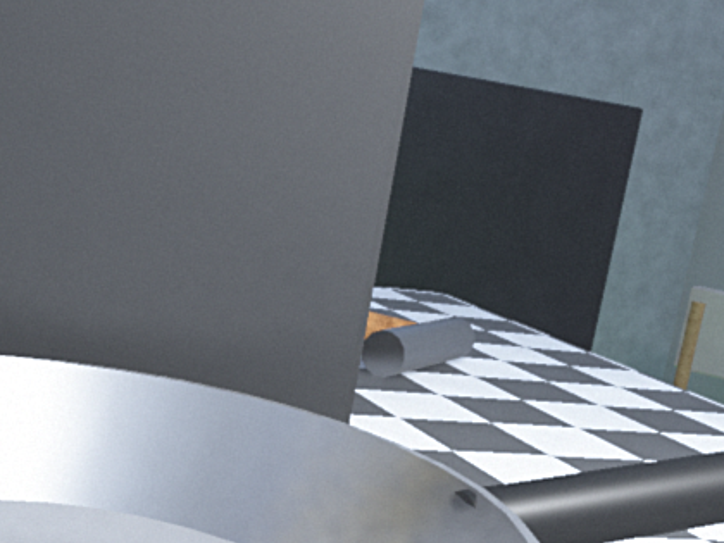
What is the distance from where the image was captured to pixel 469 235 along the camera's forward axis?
8.012 feet

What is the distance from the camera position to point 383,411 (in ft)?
2.088

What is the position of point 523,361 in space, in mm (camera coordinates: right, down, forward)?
(107, 60, 855)

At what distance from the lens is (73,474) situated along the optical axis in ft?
1.338

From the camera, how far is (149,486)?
1.343 ft

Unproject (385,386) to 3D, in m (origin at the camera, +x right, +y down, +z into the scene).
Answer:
(0.013, 0.063, 0.695)

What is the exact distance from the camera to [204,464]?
411mm

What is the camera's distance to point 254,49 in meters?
0.443

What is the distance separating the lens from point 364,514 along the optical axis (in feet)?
1.250

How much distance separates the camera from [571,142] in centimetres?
250.1

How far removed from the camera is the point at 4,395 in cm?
41.0

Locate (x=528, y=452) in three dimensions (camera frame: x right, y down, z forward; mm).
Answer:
(78, 85, 603)
